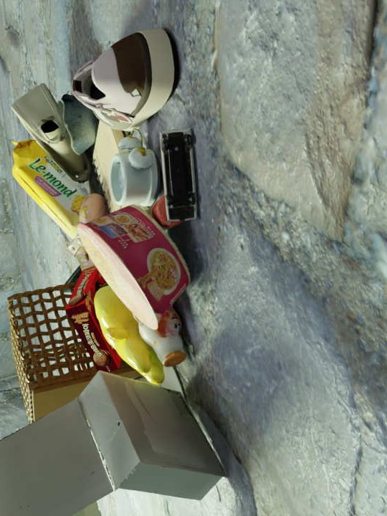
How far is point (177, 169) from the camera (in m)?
0.787
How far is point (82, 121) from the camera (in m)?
1.156
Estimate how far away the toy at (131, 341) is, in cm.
104.3
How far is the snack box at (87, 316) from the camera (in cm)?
114.4
